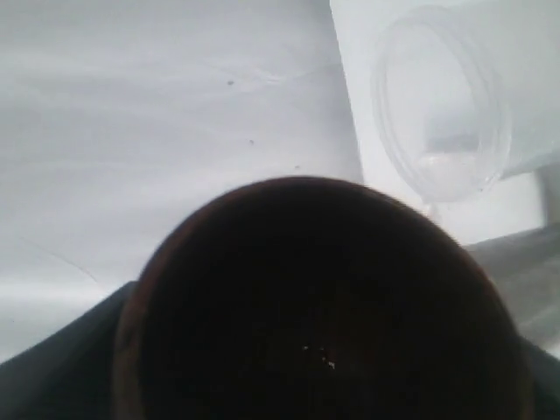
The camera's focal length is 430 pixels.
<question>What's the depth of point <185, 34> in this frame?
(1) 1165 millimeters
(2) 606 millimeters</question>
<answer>(2)</answer>
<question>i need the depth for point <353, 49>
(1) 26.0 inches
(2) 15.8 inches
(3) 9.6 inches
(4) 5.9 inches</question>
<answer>(1)</answer>
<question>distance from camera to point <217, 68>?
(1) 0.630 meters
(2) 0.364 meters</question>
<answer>(1)</answer>
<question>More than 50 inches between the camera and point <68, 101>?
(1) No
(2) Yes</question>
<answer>(1)</answer>
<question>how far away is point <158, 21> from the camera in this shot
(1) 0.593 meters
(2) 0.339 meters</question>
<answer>(1)</answer>
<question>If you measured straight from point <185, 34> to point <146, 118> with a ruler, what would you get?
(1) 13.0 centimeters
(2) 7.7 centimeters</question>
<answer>(1)</answer>
